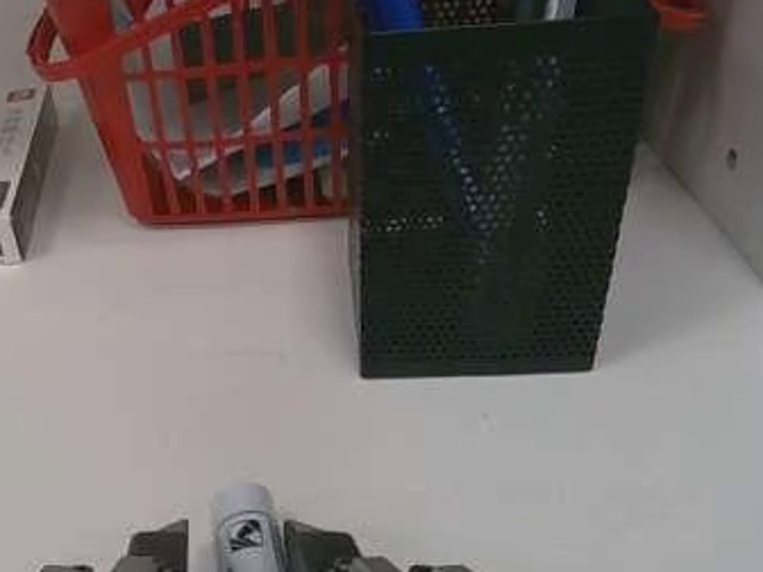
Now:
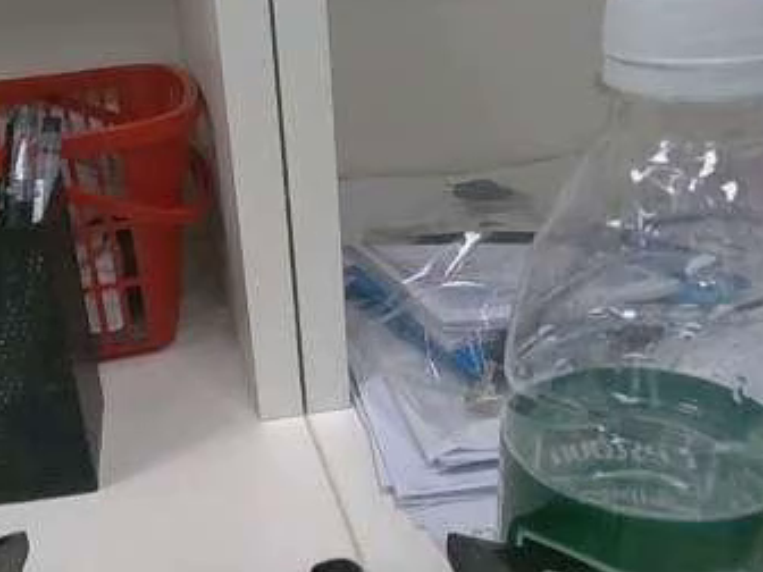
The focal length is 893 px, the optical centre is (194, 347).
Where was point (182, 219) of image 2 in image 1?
[695, 24]
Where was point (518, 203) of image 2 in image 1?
out of view
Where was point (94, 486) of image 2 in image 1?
[588, 364]
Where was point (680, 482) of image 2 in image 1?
out of view
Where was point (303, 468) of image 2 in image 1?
out of view
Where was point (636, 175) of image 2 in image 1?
out of view
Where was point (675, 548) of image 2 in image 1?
out of view
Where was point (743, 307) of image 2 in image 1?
out of view
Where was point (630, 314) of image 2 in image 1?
out of view
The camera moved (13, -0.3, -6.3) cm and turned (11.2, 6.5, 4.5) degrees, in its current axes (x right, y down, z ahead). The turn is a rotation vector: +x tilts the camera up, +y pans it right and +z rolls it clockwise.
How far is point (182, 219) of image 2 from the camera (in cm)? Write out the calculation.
Same point in image 1: (695, 24)
Lens distortion: small
Corrected for the turn = (695, 24) rotated by (-11.2, -6.5, -4.5) degrees = (531, 192)
Disparity in x = 531 - 182 = 349 px
Pixels from centre = 531 - 194 = 337 px
Depth = (focal length * move right - pixels from centre * move ahead) / disparity = (893 * 13 - 337 * (-6.3)) / 349 = (11609 - (-2123.1)) / 349 = 13732.1 / 349 = 39.3 cm
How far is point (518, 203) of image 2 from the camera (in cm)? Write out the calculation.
Same point in image 1: out of view, so can't triangulate
Depth by eye ≈ 45.8 cm
